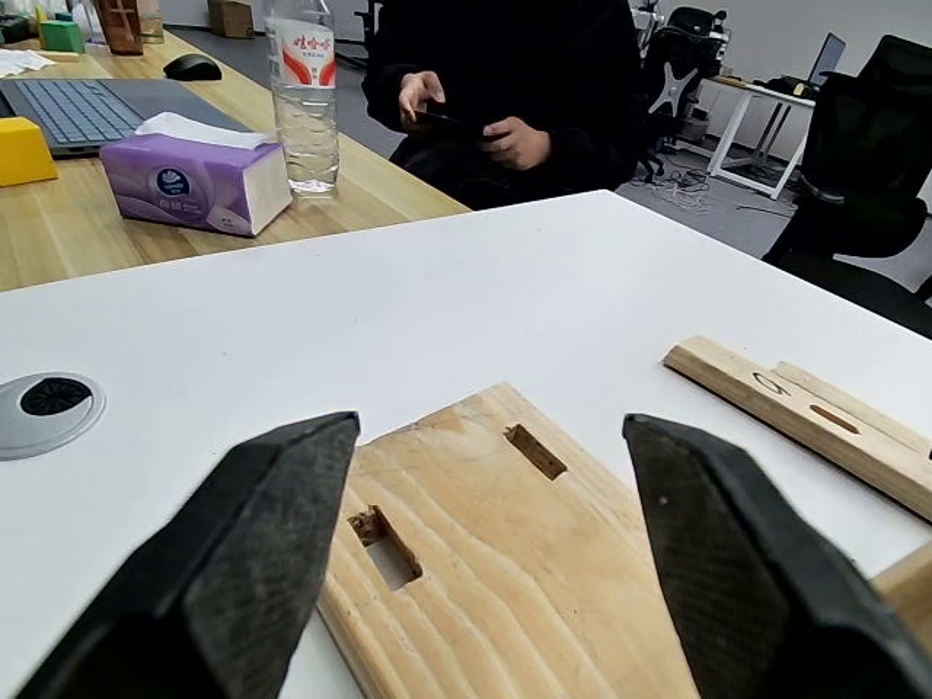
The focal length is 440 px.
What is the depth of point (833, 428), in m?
0.283
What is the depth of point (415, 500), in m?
0.193
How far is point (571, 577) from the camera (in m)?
0.177
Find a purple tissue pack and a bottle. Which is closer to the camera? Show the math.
Purple tissue pack: pixel (191, 181), depth ≈ 37.2 cm
Bottle: pixel (303, 88), depth ≈ 43.6 cm
Depths: 37.2 < 43.6
Closer: purple tissue pack
